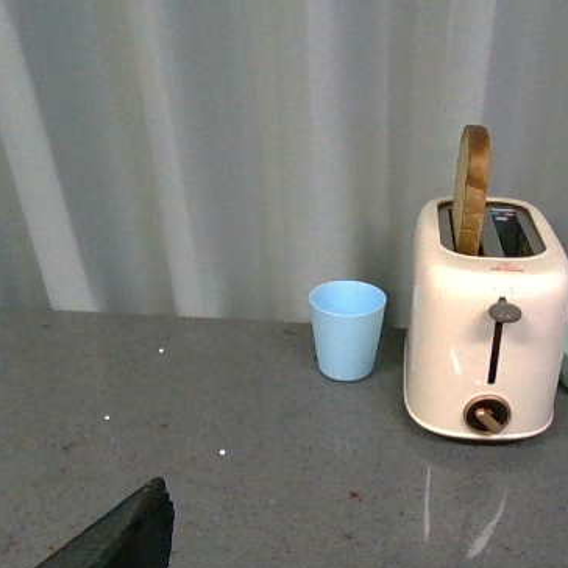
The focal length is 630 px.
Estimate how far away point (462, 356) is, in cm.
50.7
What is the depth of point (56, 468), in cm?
51.8
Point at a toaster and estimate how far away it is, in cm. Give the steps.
Position in the image: (490, 311)
Edge pixels: (411, 312), (566, 326)
Span in the image = √((566 − 411)² + (326 − 312)²) = 156 px
True span ≈ 12.7 cm
Distance = focal length × true span ÷ span in the image = 630 × 12.7 ÷ 156 = 51.3 cm
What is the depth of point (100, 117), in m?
0.655
